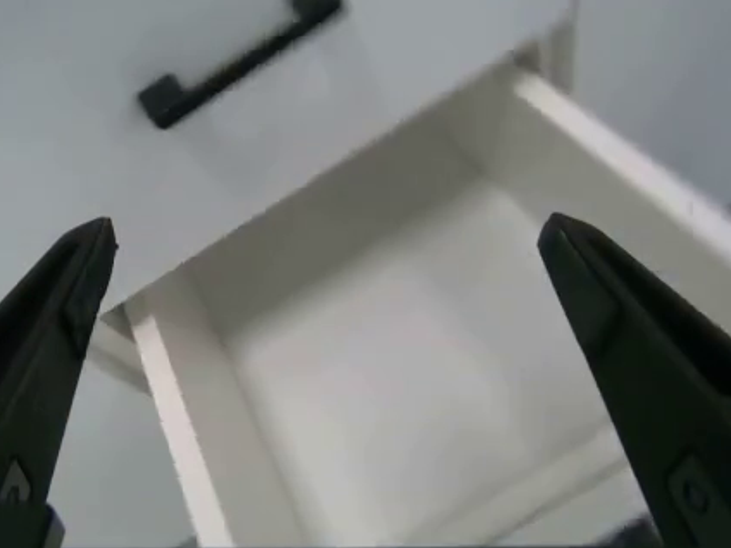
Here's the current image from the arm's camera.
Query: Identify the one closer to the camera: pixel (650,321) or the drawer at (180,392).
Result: Pixel (650,321) and the drawer at (180,392) differ in depth, and the closer of them is pixel (650,321).
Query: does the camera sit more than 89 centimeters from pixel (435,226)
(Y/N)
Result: N.
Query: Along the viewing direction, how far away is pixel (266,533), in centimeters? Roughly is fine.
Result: The camera is separated from pixel (266,533) by 33 centimeters.
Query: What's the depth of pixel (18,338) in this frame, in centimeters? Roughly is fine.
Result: The estimated depth of pixel (18,338) from the camera is 9 centimeters.
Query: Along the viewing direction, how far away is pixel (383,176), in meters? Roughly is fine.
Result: In camera coordinates, pixel (383,176) has a depth of 0.53 meters.
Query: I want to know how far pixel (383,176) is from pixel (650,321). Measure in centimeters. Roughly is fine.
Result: As the crow flies, pixel (383,176) to pixel (650,321) is 45 centimeters.
